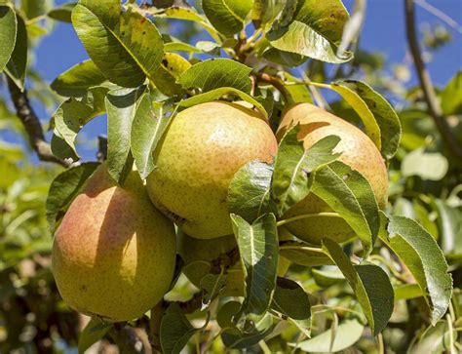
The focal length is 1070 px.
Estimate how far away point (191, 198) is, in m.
0.605
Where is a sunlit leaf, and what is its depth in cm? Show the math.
Location: (257, 259)
Endpoints: (256, 219), (260, 314)
Apparent size = √((260 − 256)² + (314 − 219)²) = 95 px
True size ≈ 4.8 cm
Depth = focal length × true size / apparent size = 1070 × 4.8 / 95 = 54.1 cm
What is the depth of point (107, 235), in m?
0.615
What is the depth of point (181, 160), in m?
0.604
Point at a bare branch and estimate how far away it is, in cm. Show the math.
Location: (32, 125)
Endpoints: (7, 78), (63, 166)
Apparent size = √((63 − 7)² + (166 − 78)²) = 104 px
True size ≈ 8.0 cm
Depth = focal length × true size / apparent size = 1070 × 8.0 / 104 = 82.3 cm
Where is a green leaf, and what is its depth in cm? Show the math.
Location: (420, 261)
Endpoints: (382, 213), (446, 309)
Apparent size = √((446 − 382)² + (309 − 213)²) = 115 px
True size ≈ 6.7 cm
Depth = focal length × true size / apparent size = 1070 × 6.7 / 115 = 62.3 cm
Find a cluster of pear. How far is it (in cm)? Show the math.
Location: (193, 198)
Endpoints: (56, 277), (351, 125)
Apparent size = √((351 − 56)² + (277 − 125)²) = 332 px
True size ≈ 19.1 cm
Depth = focal length × true size / apparent size = 1070 × 19.1 / 332 = 61.6 cm
